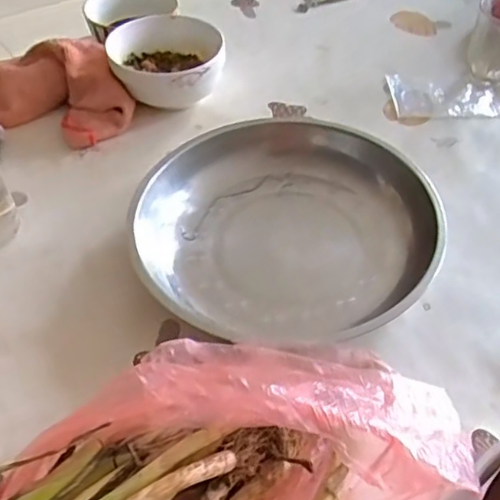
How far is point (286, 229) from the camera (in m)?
0.51
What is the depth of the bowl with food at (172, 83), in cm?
67.3
